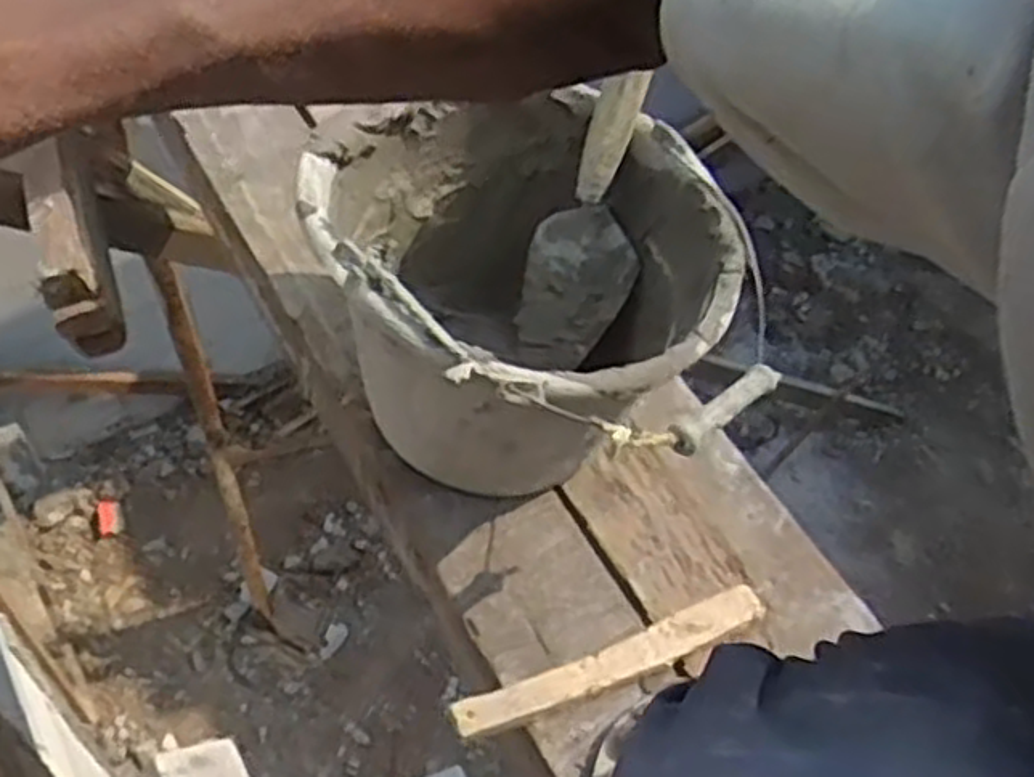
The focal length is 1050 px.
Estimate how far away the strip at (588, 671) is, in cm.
69.4
